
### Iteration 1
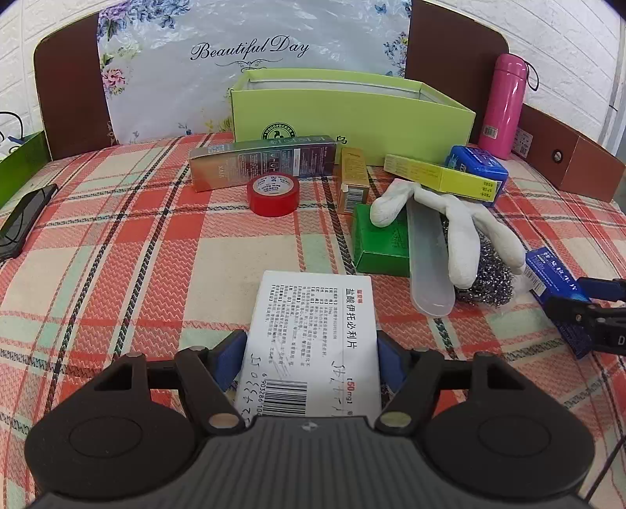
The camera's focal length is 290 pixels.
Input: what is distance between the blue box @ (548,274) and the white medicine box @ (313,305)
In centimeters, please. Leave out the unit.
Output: 21.1

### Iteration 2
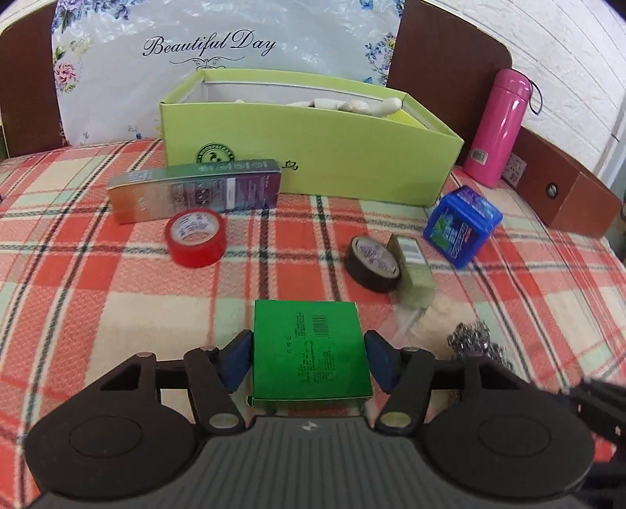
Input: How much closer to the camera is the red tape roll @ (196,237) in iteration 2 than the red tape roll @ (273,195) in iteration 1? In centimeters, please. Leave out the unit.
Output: 4.4
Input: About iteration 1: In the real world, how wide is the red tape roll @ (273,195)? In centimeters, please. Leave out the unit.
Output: 4.5
